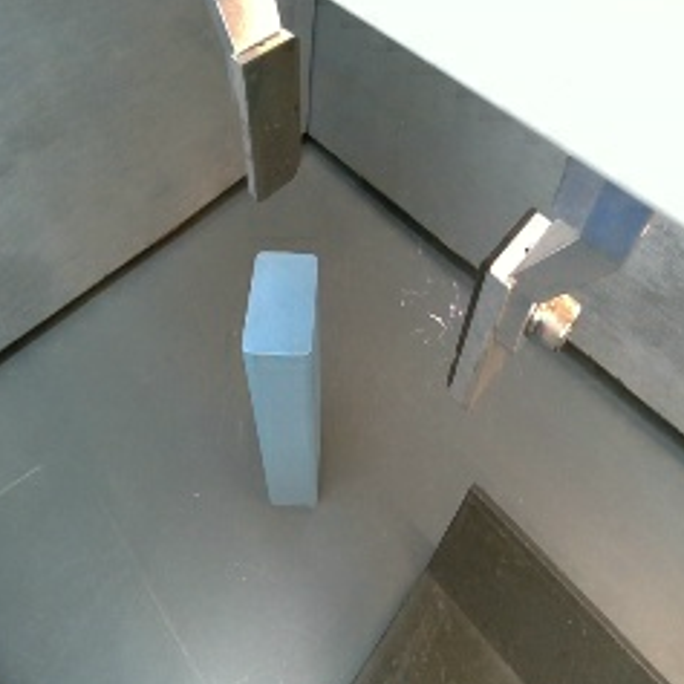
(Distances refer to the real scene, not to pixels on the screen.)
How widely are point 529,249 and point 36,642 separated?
0.803 feet

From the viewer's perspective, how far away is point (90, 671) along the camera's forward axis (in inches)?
7.89

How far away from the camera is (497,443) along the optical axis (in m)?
0.26

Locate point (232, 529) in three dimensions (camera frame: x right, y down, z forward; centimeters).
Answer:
(-5.8, 7.4, 23.4)

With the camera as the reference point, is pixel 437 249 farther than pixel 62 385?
Yes

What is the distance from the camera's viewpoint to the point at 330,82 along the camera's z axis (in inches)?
14.91

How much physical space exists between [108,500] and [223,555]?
0.228ft

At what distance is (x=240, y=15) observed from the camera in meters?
0.12

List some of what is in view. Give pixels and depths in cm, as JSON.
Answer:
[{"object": "bar", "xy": [281, 376], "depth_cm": 17.0}]

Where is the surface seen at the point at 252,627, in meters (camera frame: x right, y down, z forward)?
(-0.043, 0.102, 0.212)

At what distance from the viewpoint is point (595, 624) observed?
182 millimetres

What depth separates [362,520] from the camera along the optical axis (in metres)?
0.24

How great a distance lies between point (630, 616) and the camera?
0.22 m

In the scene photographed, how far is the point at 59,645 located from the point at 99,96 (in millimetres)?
251

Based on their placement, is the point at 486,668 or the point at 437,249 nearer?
the point at 486,668

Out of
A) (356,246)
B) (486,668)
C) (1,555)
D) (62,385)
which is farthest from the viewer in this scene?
(356,246)

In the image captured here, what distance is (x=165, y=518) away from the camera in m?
0.24

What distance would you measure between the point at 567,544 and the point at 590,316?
0.354ft
